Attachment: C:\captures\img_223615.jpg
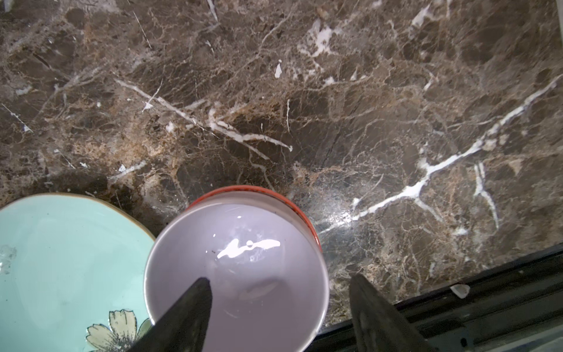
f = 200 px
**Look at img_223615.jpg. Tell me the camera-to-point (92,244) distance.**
20 centimeters

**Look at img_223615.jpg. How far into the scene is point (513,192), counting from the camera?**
20 centimeters

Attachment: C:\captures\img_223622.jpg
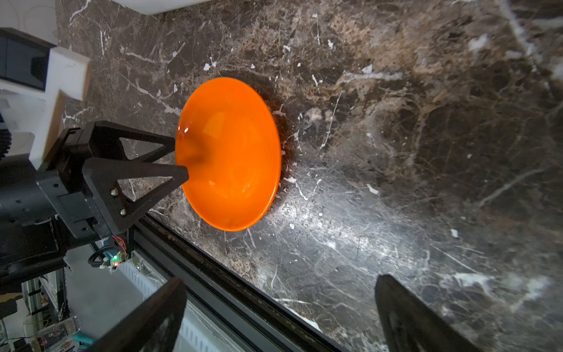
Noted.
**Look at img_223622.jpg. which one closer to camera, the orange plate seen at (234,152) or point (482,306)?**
point (482,306)

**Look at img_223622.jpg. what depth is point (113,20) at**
32 centimeters

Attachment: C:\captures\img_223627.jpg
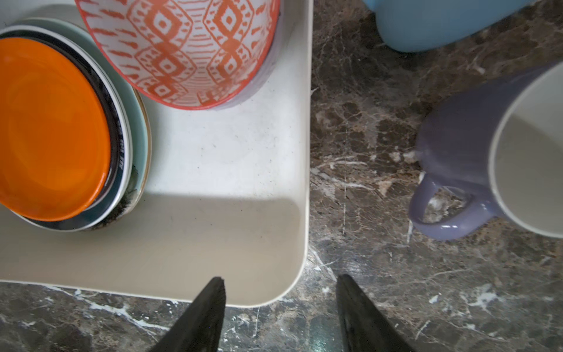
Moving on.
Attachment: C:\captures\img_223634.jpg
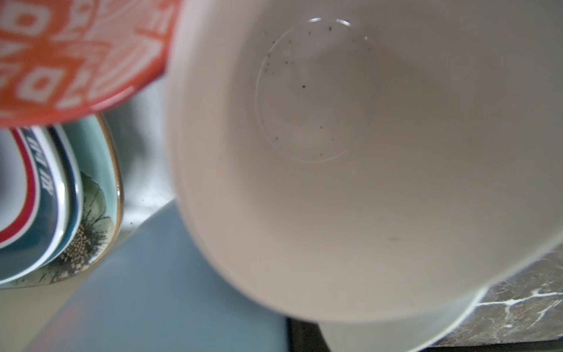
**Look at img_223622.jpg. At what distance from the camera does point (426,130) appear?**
14 centimeters

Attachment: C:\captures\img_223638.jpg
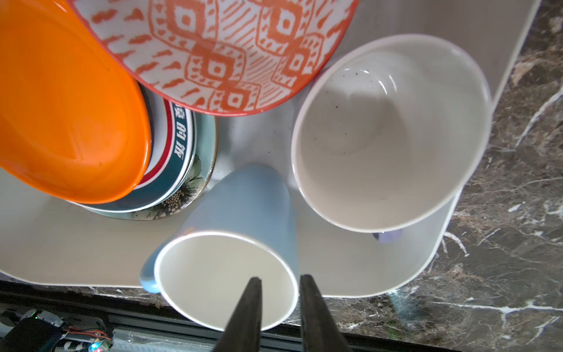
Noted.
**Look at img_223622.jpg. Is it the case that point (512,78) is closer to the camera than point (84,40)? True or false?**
true

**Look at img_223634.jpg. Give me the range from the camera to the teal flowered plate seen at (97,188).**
11 centimeters

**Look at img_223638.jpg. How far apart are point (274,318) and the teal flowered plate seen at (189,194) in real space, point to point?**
12 centimeters

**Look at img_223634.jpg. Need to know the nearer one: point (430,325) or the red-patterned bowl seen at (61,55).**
the red-patterned bowl seen at (61,55)

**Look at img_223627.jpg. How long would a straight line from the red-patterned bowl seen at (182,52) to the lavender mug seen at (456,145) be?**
20 centimeters

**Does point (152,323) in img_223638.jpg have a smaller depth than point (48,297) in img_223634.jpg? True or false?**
false

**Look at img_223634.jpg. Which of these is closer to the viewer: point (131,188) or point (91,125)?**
point (91,125)

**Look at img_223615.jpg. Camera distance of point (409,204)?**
20 centimeters

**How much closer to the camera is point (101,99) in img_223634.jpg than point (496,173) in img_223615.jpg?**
16 centimeters

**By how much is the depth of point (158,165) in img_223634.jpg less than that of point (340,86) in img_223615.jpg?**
6 centimeters

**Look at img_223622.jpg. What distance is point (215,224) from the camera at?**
22 centimeters

